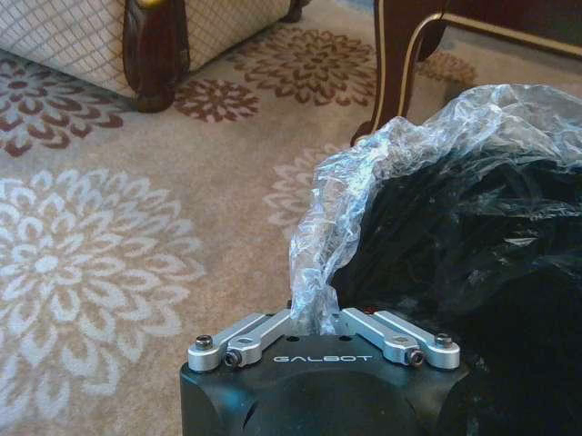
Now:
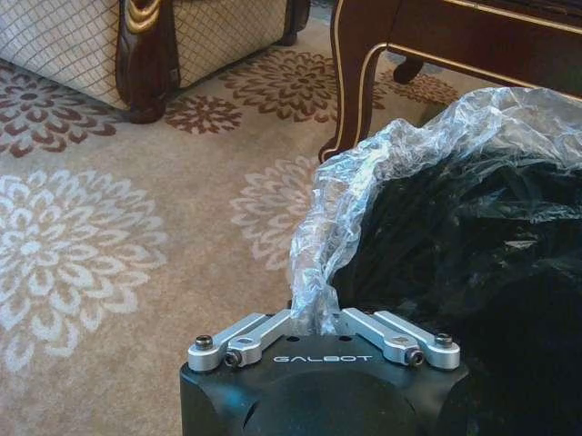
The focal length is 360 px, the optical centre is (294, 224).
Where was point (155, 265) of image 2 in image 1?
[193, 277]
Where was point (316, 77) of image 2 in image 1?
[328, 56]
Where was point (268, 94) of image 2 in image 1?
[282, 75]
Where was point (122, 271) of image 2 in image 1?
[157, 286]
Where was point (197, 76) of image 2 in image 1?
[207, 58]
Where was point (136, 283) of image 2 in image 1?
[176, 300]
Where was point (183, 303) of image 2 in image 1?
[232, 321]
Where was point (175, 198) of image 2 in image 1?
[202, 197]
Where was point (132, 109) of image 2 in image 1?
[140, 96]
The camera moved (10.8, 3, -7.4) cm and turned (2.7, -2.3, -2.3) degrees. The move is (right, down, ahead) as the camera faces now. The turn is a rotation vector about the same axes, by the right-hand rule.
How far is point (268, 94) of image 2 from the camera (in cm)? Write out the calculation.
Match in image 1: (282, 75)
Lens distortion: small
With the camera's turn undone = (282, 75) rotated by (-2.7, 2.3, 2.3) degrees = (302, 94)
Shift in x = 302 - 268 = 34 px
Pixels from centre = 302 - 294 = 8 px
Depth = (focal length × move right - pixels from centre × move ahead) / shift = (360 × 10.8 - 8 × (-7.4)) / 34 = (3888 - (-59.2)) / 34 = 3947.2 / 34 = 116.1 cm
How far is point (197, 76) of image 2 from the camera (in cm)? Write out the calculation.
Match in image 1: (207, 58)
Lens distortion: small
With the camera's turn undone = (207, 58) rotated by (-2.7, 2.3, 2.3) degrees = (230, 76)
Shift in x = 230 - 197 = 33 px
Pixels from centre = 230 - 294 = -64 px
Depth = (focal length × move right - pixels from centre × move ahead) / shift = (360 × 10.8 - (-64) × (-7.4)) / 33 = (3888 - 473.6) / 33 = 3414.4 / 33 = 103.5 cm
